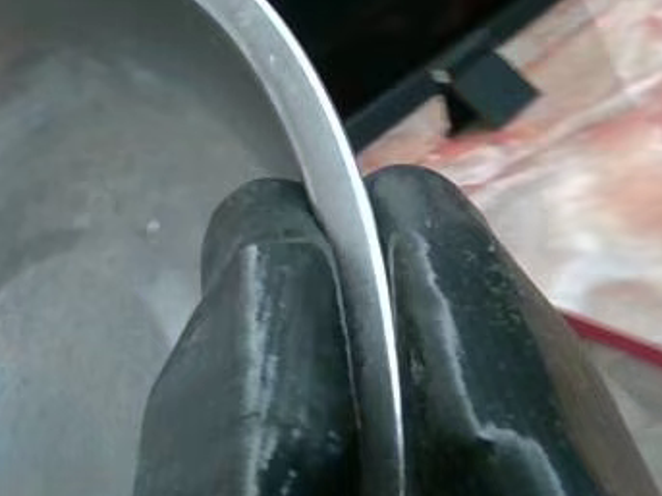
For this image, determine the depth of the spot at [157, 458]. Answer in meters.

Depth: 0.061 meters.

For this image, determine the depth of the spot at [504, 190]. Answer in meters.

Depth: 0.668 meters.

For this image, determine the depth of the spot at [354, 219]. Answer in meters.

Depth: 0.076 meters.

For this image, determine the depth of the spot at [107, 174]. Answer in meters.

Depth: 0.151 meters.

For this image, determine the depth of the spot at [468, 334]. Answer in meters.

Depth: 0.063 meters.

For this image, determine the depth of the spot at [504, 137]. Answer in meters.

Depth: 0.812 meters.

